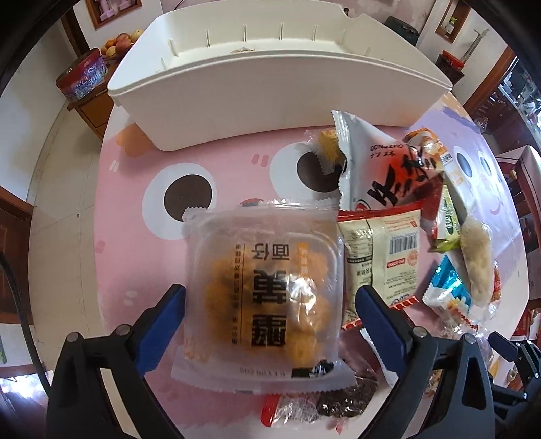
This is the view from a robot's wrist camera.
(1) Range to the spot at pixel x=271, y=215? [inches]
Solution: I'd say 4.6 inches.
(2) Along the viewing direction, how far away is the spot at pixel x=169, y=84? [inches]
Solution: It's roughly 3.6 inches from the lens.
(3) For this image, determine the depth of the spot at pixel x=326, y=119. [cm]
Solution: 16.4 centimeters from the camera.
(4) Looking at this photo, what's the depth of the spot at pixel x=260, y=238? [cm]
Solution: It's roughly 10.6 centimeters from the lens.
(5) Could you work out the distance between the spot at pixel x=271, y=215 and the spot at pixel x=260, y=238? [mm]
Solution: roughly 18 millimeters
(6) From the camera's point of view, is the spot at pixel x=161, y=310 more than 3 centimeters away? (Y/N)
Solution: Y.
